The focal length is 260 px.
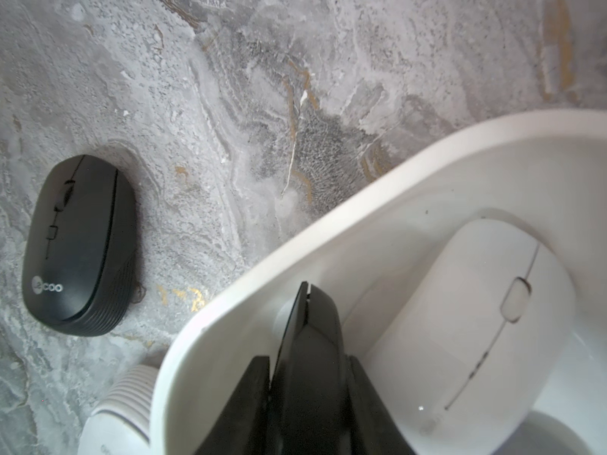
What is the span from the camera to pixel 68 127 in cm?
16.6

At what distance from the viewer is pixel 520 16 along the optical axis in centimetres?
11.0

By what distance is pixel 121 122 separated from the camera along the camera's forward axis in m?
0.16

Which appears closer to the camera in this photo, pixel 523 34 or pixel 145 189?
pixel 523 34

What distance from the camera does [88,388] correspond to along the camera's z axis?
17.1 centimetres

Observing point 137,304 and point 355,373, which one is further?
point 137,304

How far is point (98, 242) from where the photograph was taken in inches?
5.23

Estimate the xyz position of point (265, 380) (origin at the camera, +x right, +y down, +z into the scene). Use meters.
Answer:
(-0.012, 0.045, 0.081)

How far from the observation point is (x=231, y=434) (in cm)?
6.0

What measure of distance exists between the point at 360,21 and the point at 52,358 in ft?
0.90

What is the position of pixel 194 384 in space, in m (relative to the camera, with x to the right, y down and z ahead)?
(-0.035, 0.047, 0.084)

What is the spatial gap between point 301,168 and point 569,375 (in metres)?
0.15

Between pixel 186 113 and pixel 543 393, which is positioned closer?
pixel 543 393

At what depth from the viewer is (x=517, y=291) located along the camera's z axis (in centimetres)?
9.2

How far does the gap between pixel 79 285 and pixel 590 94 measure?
0.25 meters

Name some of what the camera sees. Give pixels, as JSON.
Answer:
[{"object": "gripped black mouse", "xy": [309, 345]}, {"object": "white mouse", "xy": [470, 315]}]

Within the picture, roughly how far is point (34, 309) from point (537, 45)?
0.27 meters

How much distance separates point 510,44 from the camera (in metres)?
0.11
